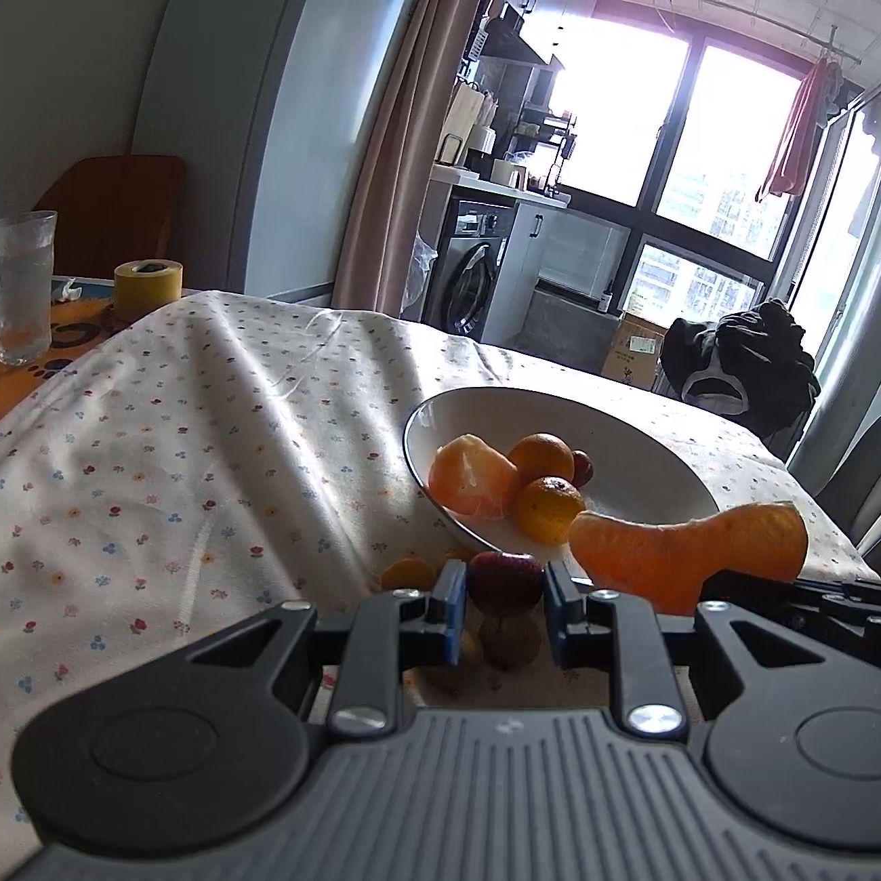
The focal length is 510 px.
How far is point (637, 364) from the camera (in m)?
2.43
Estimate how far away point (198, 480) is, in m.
0.25
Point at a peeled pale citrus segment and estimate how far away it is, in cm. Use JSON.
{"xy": [469, 478], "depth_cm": 24.3}
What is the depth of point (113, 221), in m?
0.72
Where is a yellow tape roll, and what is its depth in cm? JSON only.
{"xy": [146, 286], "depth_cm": 38.5}
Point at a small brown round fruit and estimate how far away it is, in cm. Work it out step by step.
Pixel: (503, 582)
Edges: (501, 616), (507, 554)
Span in pixels = sqrt((507 - 501)**2 + (616 - 554)**2) = 62 px
Real span ~ 1.7 cm
Distance = focal length * real span / span in pixels = 510 * 1.7 / 62 = 14.0 cm
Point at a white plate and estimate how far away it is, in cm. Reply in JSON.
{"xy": [642, 484], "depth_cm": 35.2}
